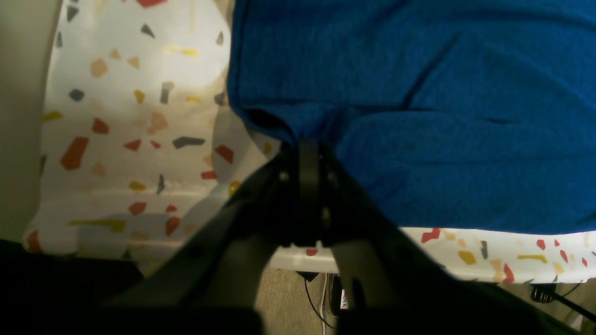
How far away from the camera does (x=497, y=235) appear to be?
0.671 ft

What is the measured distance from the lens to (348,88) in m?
0.18

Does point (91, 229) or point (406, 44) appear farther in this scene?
point (406, 44)

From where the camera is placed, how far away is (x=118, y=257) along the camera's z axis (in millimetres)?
148

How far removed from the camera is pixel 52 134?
0.14 m

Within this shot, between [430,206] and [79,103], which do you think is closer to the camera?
[79,103]

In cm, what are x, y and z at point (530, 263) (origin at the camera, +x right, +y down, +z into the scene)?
(18.6, 7.6, 20.4)

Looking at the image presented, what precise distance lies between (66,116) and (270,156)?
0.400 ft

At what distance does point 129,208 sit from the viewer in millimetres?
156

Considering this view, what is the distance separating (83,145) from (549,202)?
0.35 m

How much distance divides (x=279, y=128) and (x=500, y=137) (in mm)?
169

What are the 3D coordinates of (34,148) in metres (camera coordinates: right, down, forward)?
(-0.170, -0.014, 0.157)

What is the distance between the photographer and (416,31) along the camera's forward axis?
185 mm

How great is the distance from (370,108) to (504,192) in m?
0.13

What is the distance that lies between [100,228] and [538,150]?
0.32 metres

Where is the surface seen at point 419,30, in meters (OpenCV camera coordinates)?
(0.086, -0.103, 0.186)

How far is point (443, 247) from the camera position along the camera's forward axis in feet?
0.62

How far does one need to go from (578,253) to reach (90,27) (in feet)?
1.35

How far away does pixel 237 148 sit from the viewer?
173mm

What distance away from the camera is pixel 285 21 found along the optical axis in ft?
0.56
